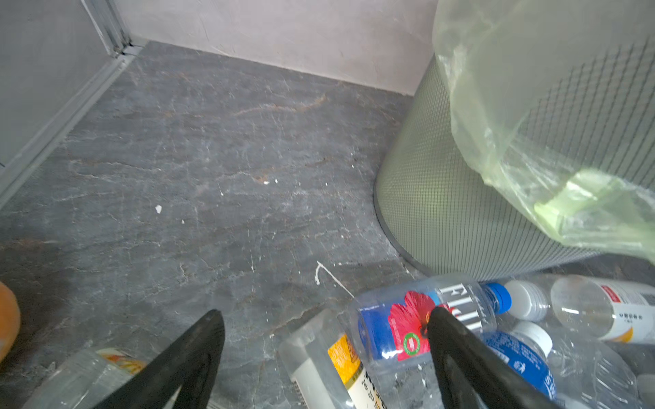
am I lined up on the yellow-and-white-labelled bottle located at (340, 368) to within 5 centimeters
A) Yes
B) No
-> B)
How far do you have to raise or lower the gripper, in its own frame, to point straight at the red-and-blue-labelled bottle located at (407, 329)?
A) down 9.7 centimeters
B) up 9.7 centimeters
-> A)
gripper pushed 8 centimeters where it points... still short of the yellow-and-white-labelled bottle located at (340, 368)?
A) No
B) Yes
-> A)
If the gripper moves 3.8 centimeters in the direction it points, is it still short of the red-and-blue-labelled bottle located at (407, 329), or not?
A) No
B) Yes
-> B)
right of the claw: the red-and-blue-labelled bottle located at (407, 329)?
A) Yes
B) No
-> A)
